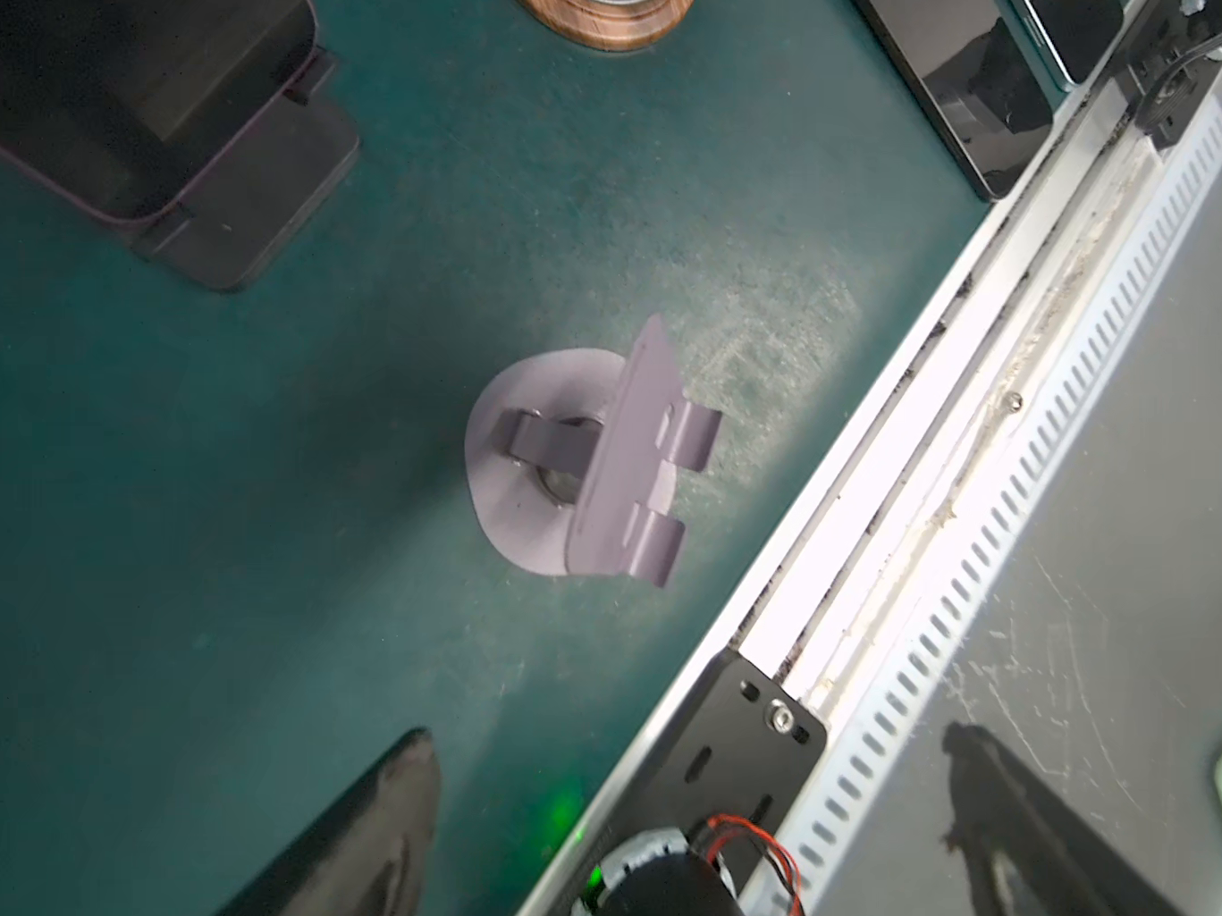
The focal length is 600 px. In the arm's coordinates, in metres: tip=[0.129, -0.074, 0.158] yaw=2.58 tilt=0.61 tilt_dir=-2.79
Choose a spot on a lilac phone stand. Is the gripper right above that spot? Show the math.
Lilac phone stand: pixel (600, 456)
Spot straight below the gripper: (532, 569)
Error right in the image ≈ -0.001 m
Error up in the image ≈ 0.045 m
Image right, in the arm's axes = (cos(yaw), sin(yaw)) = (cos(2.58), sin(2.58)) = (-0.846, 0.533)
Image up, in the arm's axes = (-sin(yaw), cos(yaw)) = (-0.533, -0.846)
Move = error right × image right + error up × image up = -0.001 × (-0.846, 0.533) + 0.045 × (-0.533, -0.846) = (-0.023, -0.039) m
Target = tip + move = (0.129, -0.074) + (-0.023, -0.039) = (0.106, -0.113) m
Length of the move = √((-0.023)² + (-0.039)²) = 0.045 m
Lined up (within 0.02 m)? 0.045 ≥ 0.02, so no
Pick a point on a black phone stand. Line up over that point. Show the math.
Black phone stand: pixel (224, 229)
Spot straight below the gripper: (532, 569)
Error right in the image ≈ -0.096 m
Error up in the image ≈ 0.111 m
Image right, in the arm's axes = (cos(yaw), sin(yaw)) = (cos(2.58), sin(2.58)) = (-0.846, 0.533)
Image up, in the arm's axes = (-sin(yaw), cos(yaw)) = (-0.533, -0.846)
Move = error right × image right + error up × image up = -0.096 × (-0.846, 0.533) + 0.111 × (-0.533, -0.846) = (0.022, -0.145) m
Target = tip + move = (0.129, -0.074) + (0.022, -0.145) = (0.151, -0.219) m
Length of the move = √(0.022² + (-0.145)²) = 0.147 m
Lined up to begin with (within 0.02 m)? 0.147 ≥ 0.02, so no
